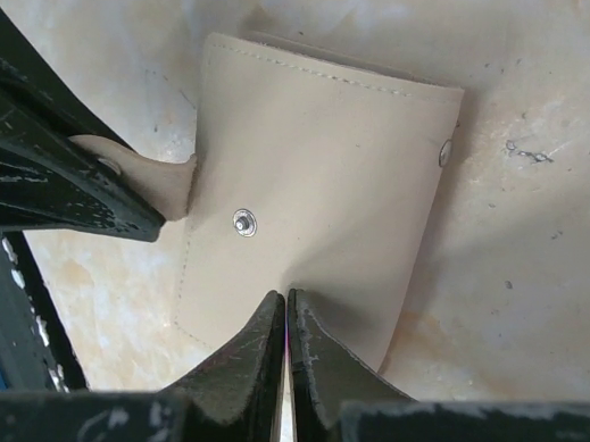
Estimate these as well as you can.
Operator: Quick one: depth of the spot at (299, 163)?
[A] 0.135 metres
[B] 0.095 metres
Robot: [A]
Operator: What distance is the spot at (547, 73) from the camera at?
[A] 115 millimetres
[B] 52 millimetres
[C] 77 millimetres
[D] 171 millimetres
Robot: [A]
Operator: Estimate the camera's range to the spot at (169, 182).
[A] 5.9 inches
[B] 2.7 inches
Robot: [A]
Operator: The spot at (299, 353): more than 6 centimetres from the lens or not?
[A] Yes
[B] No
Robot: [A]
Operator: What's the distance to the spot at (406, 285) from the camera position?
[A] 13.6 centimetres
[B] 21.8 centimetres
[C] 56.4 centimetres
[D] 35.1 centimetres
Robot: [A]
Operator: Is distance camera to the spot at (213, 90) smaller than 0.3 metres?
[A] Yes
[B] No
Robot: [A]
